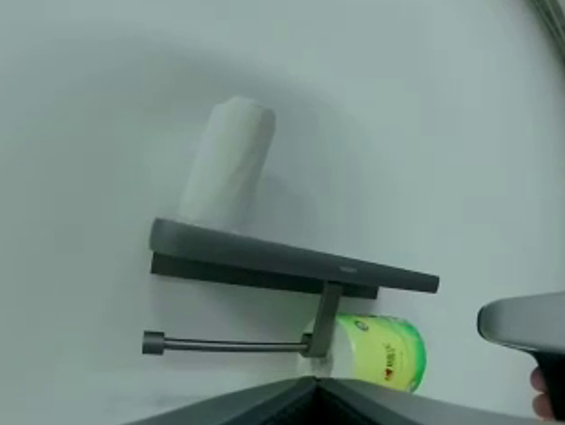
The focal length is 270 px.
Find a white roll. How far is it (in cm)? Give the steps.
Position in the image: (225, 161)
Edges: (196, 154), (259, 174)
Apparent size = sqrt((259 - 196)^2 + (174 - 154)^2) = 66 px
Physical size: about 5.0 cm
Distance from the camera = focal length * physical size / apparent size = 270 * 5.0 / 66 = 20.5 cm
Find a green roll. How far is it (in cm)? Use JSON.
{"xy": [378, 352], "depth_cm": 22.6}
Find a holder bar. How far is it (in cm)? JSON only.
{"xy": [225, 345], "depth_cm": 19.4}
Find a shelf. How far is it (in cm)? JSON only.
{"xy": [292, 267], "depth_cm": 19.4}
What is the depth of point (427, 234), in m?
0.413
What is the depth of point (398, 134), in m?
0.363
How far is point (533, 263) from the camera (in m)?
0.676
